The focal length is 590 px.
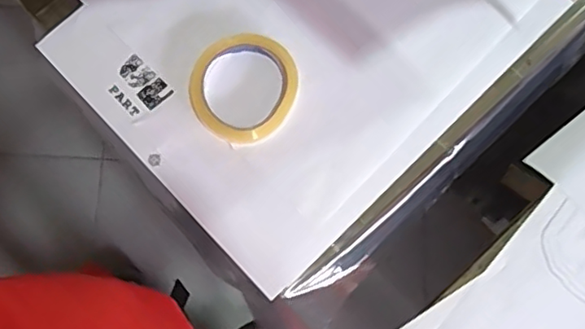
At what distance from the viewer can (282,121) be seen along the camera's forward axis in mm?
538

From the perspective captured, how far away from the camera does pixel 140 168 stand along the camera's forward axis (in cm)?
140.8

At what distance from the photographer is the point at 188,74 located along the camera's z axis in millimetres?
539

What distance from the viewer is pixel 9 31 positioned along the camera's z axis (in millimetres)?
1465

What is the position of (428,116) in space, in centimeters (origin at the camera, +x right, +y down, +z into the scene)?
(12.1, -4.5, 54.7)

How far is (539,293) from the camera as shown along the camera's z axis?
523 millimetres

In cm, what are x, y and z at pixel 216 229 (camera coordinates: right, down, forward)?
(-6.8, 5.7, 51.9)

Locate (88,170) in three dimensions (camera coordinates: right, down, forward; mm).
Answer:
(-507, 14, 1422)

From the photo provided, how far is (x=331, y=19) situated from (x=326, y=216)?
0.189 meters

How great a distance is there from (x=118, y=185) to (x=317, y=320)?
56.8cm

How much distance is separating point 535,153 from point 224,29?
309mm

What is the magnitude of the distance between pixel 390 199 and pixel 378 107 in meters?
0.085

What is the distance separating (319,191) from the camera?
0.527 metres

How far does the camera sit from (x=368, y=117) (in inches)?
21.51

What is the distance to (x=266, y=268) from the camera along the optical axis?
512 millimetres

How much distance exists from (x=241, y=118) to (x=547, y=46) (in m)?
0.297

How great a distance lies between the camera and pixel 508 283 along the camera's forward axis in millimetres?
525

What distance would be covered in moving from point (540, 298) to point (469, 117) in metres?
0.166
